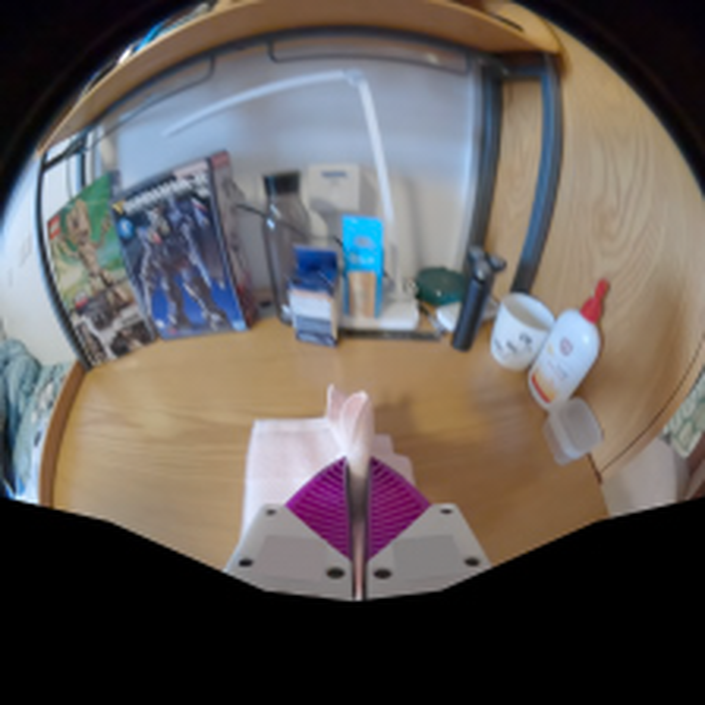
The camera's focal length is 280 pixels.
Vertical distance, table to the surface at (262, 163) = 10.6 inches
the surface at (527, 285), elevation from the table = 4.1 inches
